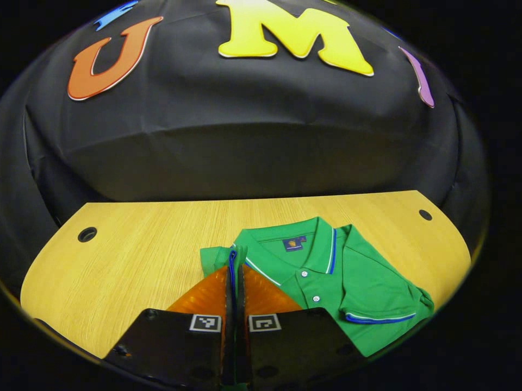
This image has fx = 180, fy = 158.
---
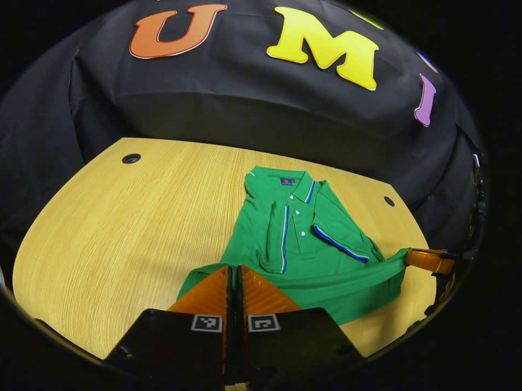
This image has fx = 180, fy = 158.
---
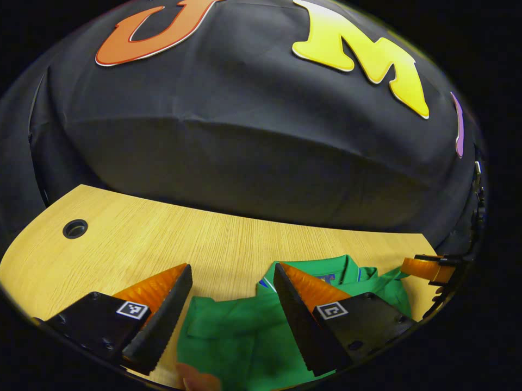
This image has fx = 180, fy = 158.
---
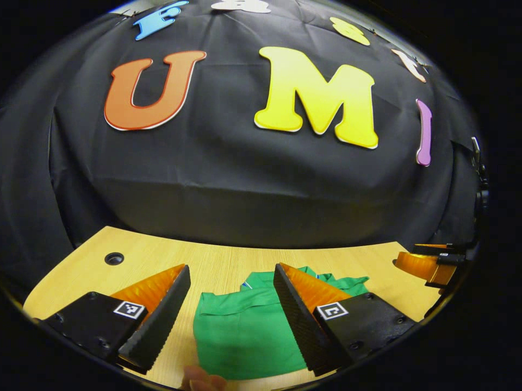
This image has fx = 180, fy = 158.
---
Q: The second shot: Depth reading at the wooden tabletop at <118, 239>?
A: Along the camera's viewing axis, the wooden tabletop at <118, 239> is 192mm out.
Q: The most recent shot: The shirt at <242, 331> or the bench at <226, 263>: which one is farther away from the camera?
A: When the shirt at <242, 331> and the bench at <226, 263> are compared by camera distance, the farther is the bench.
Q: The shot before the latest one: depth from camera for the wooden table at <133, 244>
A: Measured from the camera, the wooden table at <133, 244> is 182mm away.
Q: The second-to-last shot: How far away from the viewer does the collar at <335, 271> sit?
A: The picture puts the collar at <335, 271> at a depth of 221mm.
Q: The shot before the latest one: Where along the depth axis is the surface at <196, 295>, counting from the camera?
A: By my estimate, the surface at <196, 295> is 151mm from the camera.
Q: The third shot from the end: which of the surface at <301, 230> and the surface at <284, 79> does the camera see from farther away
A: Of the surface at <301, 230> and the surface at <284, 79>, the one farther from the camera is the surface at <284, 79>.
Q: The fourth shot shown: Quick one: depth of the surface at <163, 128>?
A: Measured from the camera, the surface at <163, 128> is 329mm away.
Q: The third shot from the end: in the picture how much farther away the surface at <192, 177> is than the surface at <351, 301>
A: From the camera, the surface at <192, 177> is more distant than the surface at <351, 301> by 152mm.
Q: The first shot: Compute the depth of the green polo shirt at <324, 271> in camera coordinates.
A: The green polo shirt at <324, 271> has a depth from the camera of 186mm.
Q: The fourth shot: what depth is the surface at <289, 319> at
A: From where the picture was taken, the surface at <289, 319> is about 92mm away.
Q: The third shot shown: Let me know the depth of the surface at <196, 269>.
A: Seen from the camera, the surface at <196, 269> lies at a depth of 183mm.
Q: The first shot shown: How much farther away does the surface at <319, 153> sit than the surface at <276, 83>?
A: The depth of the surface at <319, 153> exceeds that of the surface at <276, 83> by 76mm.
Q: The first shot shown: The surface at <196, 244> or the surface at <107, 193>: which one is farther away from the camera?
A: Between the surface at <196, 244> and the surface at <107, 193>, the greater distance from the camera belongs to the surface at <107, 193>.
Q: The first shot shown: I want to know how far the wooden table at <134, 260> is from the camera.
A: From the lens, the wooden table at <134, 260> is about 183mm away.
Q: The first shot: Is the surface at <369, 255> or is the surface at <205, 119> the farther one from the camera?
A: As for the surface at <369, 255> and the surface at <205, 119>, the farther away is the surface at <205, 119>.
